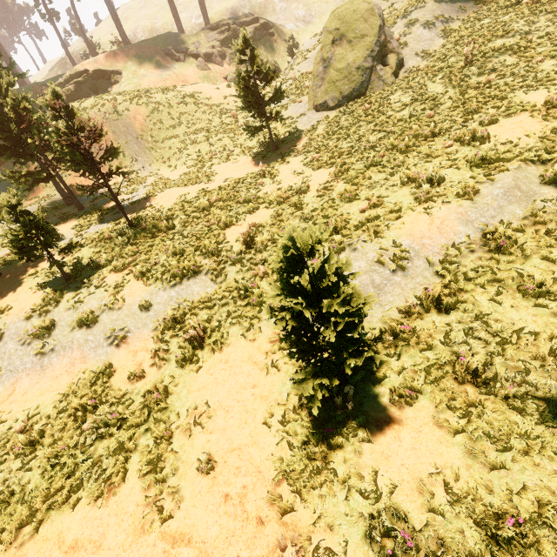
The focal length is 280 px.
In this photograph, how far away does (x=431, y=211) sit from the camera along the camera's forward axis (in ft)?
24.0

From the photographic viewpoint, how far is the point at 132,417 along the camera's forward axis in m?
6.67

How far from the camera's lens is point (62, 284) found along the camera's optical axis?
11062 mm

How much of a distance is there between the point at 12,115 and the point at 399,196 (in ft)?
65.2

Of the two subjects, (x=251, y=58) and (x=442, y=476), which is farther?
(x=251, y=58)

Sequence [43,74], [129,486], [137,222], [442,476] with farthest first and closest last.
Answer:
[43,74], [137,222], [129,486], [442,476]

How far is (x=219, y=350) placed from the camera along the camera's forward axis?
25.4 feet

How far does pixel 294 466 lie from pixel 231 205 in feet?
35.8

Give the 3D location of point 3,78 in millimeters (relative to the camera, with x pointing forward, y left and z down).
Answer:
(14984, 14774, -10747)

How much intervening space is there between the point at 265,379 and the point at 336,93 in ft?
57.6

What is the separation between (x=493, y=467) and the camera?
3877 mm

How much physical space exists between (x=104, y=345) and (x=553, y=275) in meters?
11.6

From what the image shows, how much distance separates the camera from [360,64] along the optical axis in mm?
15883

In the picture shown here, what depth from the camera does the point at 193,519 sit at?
4.73 meters

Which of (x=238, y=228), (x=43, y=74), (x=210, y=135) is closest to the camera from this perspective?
(x=238, y=228)

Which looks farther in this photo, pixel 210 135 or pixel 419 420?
pixel 210 135

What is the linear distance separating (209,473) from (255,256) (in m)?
6.34

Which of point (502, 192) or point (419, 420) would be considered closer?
point (419, 420)

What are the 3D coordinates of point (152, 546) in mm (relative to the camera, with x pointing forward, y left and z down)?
(4578, 2067, 4414)

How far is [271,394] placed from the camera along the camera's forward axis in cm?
616

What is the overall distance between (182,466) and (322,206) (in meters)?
8.36

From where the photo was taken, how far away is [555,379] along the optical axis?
4.39 meters

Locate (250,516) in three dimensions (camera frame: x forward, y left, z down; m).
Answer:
(4.50, 0.46, 3.85)
